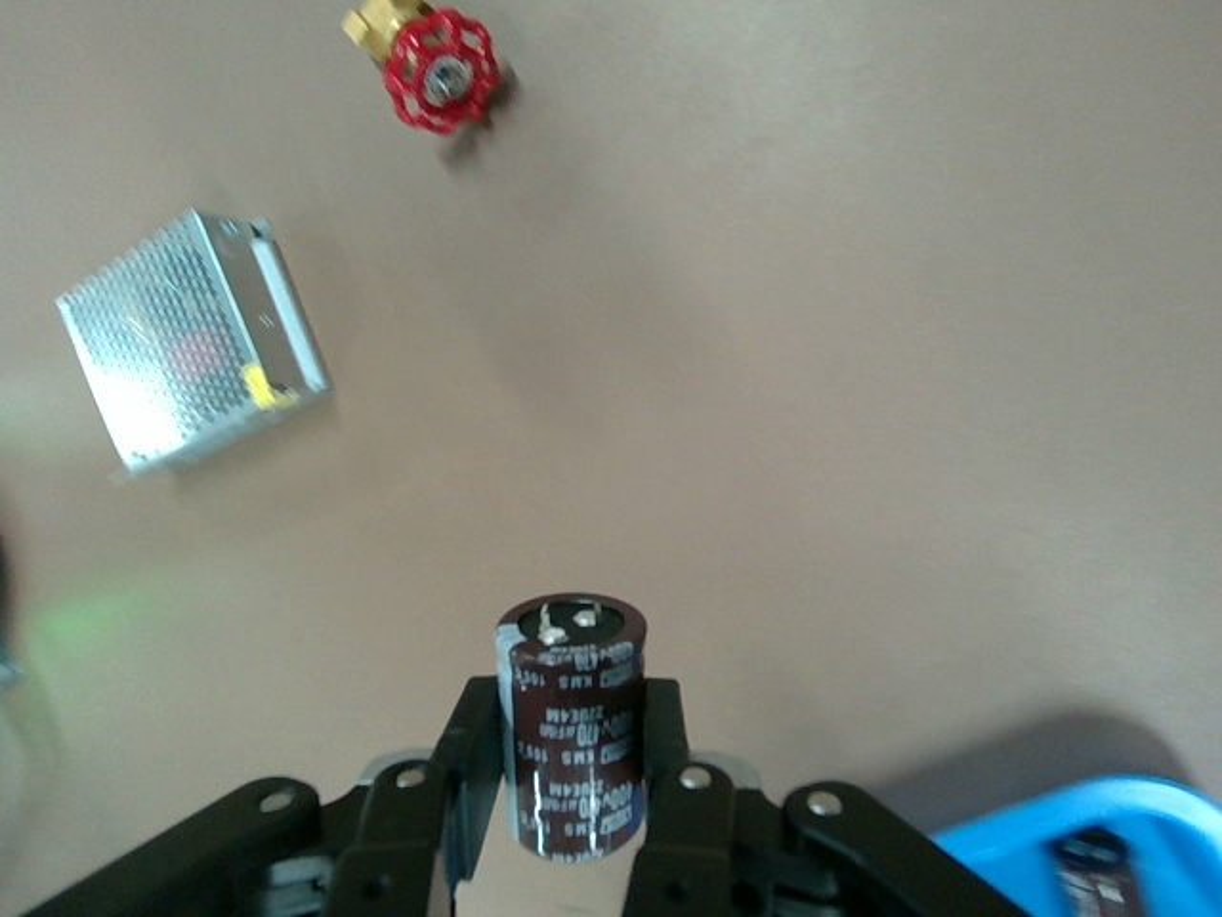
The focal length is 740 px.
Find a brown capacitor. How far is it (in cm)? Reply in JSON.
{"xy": [569, 726], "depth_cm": 13.8}
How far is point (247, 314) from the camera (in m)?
0.359
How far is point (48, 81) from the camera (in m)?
0.416
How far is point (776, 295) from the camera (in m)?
0.314
